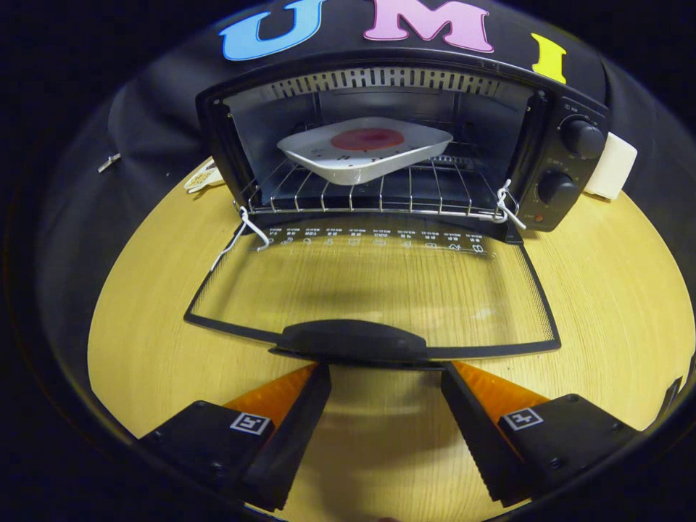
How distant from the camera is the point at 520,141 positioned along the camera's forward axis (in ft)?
0.408

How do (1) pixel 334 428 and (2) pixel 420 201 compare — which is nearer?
(1) pixel 334 428

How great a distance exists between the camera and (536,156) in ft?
0.402

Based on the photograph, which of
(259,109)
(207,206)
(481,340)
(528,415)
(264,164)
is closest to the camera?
(528,415)

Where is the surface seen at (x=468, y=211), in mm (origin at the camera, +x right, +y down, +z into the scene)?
(102, -51, 182)

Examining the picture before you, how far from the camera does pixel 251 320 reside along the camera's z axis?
0.615 ft

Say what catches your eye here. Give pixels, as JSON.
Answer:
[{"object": "toaster oven", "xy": [394, 137]}, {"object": "white block", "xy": [610, 167]}, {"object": "round wooden desk", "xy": [605, 289]}, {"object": "wire rack", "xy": [373, 191]}, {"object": "white tray", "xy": [362, 152]}]

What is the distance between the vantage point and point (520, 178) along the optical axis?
147 millimetres

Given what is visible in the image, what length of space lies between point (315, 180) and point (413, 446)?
0.295 m

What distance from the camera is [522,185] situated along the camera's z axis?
15.1 cm

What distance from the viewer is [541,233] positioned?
0.204 m

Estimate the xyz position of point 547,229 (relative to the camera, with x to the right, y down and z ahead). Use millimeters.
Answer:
(195, -40, 174)

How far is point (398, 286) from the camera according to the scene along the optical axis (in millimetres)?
189

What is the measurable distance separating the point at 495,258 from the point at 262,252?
0.751ft

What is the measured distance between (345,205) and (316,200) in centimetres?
2.9

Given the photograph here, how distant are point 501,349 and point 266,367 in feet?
0.594

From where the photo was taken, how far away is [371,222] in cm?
23.9

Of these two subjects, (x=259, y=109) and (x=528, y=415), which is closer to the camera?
(x=528, y=415)
